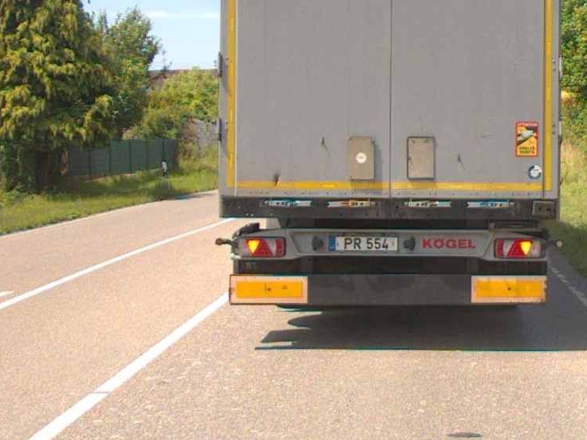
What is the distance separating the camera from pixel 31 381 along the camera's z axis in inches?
335

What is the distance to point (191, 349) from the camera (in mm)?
9763

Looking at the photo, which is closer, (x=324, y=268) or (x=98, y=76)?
(x=324, y=268)

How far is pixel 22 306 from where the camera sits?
499 inches

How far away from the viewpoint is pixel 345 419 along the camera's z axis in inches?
290

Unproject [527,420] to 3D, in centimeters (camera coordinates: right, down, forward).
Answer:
(133, 109, 720)

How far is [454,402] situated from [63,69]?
2922 cm

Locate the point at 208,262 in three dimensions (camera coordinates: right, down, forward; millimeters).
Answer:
(-1090, 521, 16885)

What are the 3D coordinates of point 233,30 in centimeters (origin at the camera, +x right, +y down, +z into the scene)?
(-43, -132, 938)

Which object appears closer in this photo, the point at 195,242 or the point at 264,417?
the point at 264,417

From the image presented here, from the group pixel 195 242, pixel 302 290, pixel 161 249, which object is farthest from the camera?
pixel 195 242

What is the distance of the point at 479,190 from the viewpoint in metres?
9.27

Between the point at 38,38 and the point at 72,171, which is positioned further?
the point at 72,171

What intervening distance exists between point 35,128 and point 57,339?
25502 millimetres

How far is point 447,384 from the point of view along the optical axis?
8.23 m

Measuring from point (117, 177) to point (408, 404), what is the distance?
37427 mm

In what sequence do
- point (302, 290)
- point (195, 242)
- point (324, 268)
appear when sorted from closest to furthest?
point (302, 290) < point (324, 268) < point (195, 242)

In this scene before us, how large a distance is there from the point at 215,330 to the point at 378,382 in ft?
8.12

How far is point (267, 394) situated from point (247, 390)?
28cm

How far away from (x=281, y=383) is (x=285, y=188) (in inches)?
61.2

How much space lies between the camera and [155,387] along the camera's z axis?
27.2ft

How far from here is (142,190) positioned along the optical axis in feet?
136

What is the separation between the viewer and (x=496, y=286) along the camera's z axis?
9.39 m
